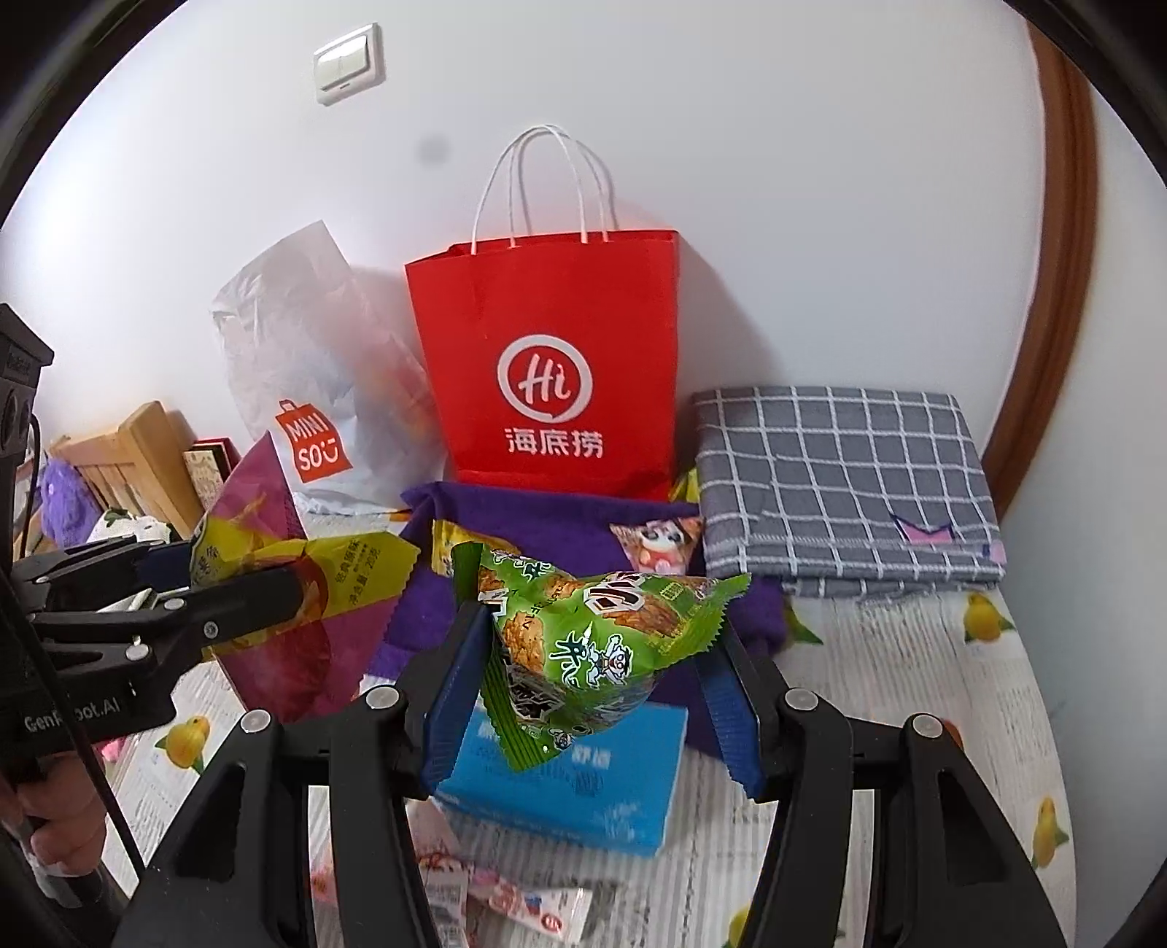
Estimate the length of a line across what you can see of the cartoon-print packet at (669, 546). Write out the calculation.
True size ~ 5.8 cm
Opposite edges: (624, 550), (696, 545)
Apparent size = sqrt((696 - 624)**2 + (550 - 545)**2) = 72 px
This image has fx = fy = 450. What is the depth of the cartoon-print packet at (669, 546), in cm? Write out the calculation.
Distance = focal length * true size / apparent size = 450 * 5.8 / 72 = 36.2 cm
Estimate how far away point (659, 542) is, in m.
0.346
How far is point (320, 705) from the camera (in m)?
0.129
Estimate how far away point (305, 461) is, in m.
0.432
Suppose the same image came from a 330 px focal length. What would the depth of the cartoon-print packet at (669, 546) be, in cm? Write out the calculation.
Distance = focal length * true size / apparent size = 330 * 5.8 / 72 = 26.6 cm
